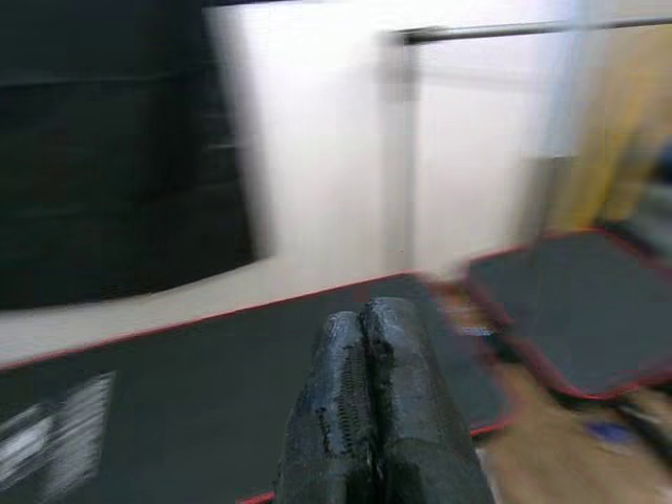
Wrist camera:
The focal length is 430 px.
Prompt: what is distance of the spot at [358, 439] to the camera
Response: 63 mm

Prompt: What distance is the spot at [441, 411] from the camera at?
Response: 66 mm

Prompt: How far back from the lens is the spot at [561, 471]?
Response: 838 mm

